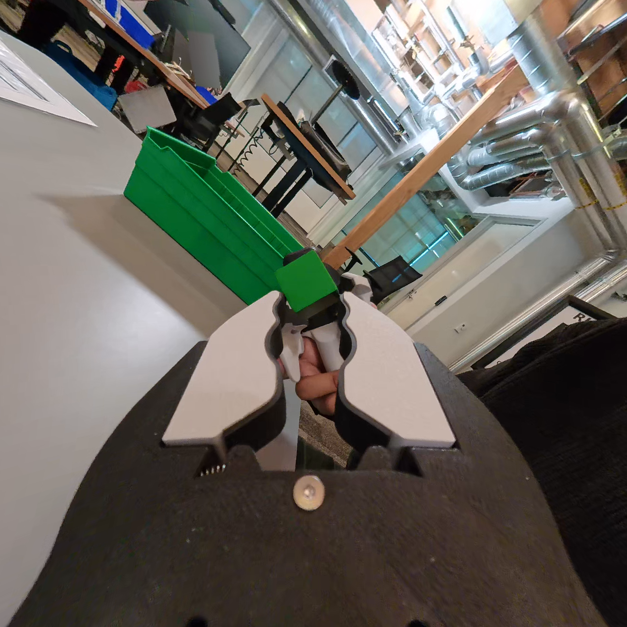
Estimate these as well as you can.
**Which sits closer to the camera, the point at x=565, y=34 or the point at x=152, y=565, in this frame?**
point at x=152, y=565

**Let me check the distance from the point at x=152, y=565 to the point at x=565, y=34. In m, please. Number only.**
3.55

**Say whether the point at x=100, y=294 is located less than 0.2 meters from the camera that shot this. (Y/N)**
N

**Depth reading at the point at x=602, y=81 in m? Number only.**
2.25

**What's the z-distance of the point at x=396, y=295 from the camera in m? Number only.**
4.21

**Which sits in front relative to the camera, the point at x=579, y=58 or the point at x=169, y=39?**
point at x=579, y=58

